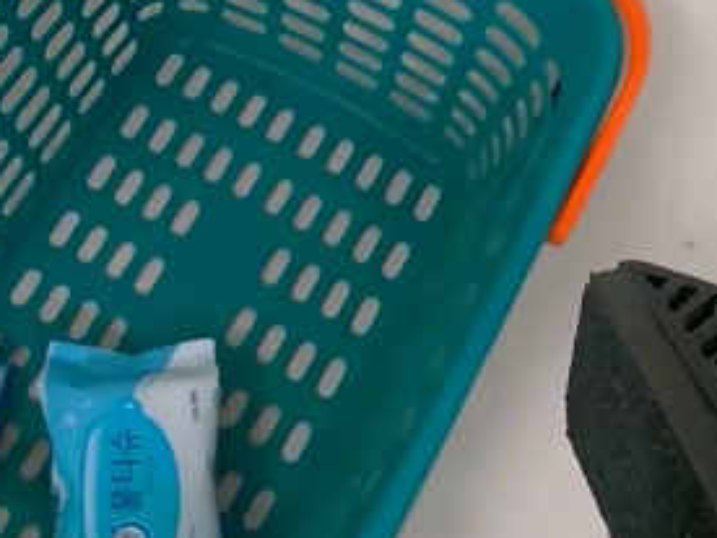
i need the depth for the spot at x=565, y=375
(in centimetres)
40.0 cm or so.
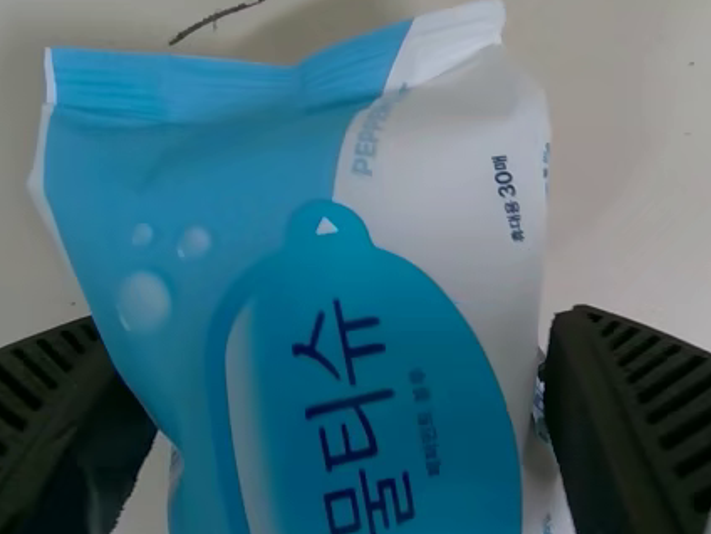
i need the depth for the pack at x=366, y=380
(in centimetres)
9.7 cm or so.
